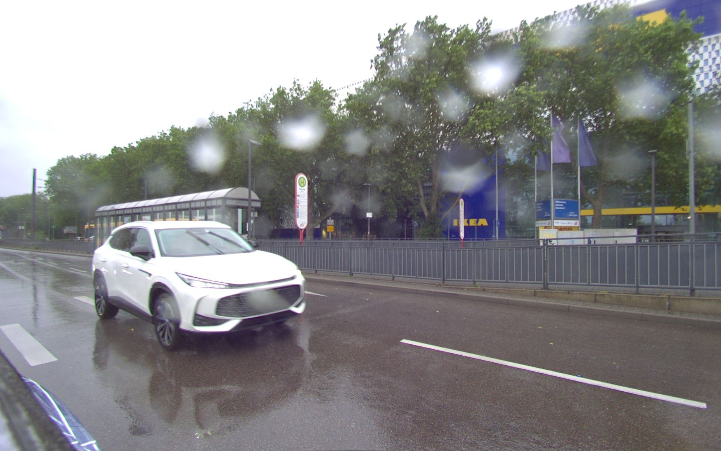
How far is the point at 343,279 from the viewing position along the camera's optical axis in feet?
33.0

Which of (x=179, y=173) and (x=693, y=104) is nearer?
(x=693, y=104)

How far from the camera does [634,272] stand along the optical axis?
6.32 m

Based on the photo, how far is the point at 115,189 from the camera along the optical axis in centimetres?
6234

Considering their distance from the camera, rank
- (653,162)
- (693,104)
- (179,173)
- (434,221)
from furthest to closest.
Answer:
(179,173) → (434,221) → (653,162) → (693,104)

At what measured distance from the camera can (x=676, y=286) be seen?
6003 millimetres

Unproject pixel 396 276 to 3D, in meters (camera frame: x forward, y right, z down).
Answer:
(9.52, 1.06, 1.29)

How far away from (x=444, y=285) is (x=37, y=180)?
50998 mm

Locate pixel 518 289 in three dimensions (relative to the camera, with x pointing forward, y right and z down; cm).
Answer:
(733, 320, 125)

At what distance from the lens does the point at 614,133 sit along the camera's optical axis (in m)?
29.7

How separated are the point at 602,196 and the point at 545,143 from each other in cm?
700

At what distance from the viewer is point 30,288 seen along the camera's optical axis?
10330mm

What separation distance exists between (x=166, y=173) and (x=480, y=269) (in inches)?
2207

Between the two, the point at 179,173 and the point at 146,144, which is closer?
the point at 179,173

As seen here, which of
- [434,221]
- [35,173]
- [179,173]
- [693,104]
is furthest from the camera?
[179,173]

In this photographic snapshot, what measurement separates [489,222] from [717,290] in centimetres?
5400

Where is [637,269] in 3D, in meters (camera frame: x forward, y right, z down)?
(6.29, 4.74, 0.74)

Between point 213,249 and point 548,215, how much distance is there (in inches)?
1169

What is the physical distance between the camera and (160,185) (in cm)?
5745

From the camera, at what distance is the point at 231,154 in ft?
145

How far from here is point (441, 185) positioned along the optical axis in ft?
131

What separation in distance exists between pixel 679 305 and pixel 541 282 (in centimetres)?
203

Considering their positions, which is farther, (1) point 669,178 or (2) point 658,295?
(1) point 669,178
